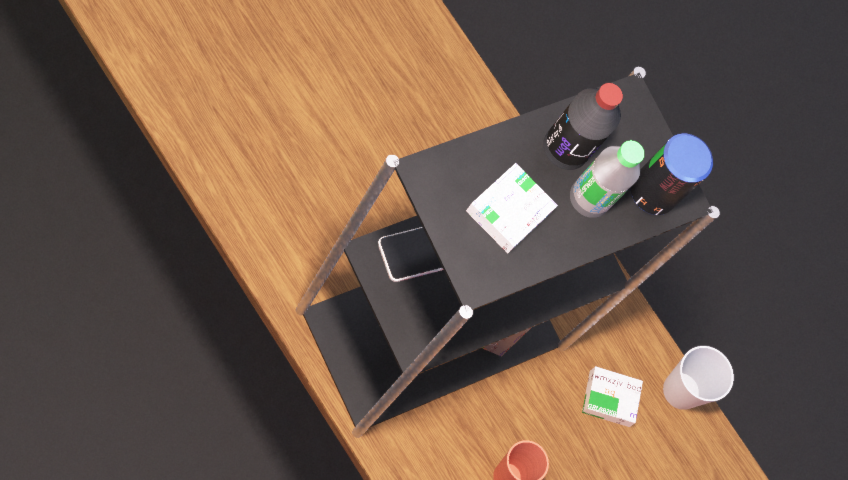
how much farther is pixel [207, 426] compared to the box at [612, 396]
(1) 0.5 meters (2) 1.1 meters (3) 0.2 meters (4) 0.1 meters
(1)
From where this photo was taken, how far away is the bottle at [607, 179]?
(1) 2.1 meters (2) 20.1 meters (3) 9.5 meters (4) 4.5 meters
(1)
Pick the farther one: pixel [402, 350] or pixel [141, 82].
(1) pixel [402, 350] (2) pixel [141, 82]
(2)
I want to know how far pixel [282, 128] is from the camera.
(1) 1.9 meters (2) 1.3 meters (3) 2.8 meters
(3)
